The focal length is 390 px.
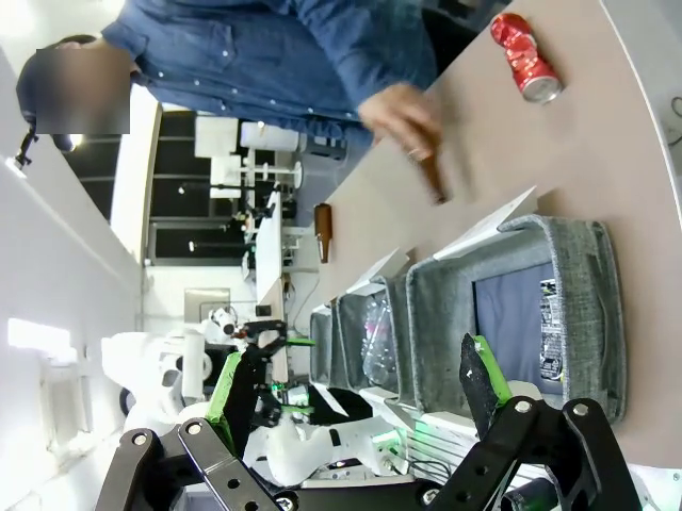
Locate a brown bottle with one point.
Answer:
[429,176]

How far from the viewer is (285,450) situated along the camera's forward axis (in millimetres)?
941

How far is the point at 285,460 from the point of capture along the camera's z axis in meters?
0.939

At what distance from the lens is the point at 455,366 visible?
545 mm
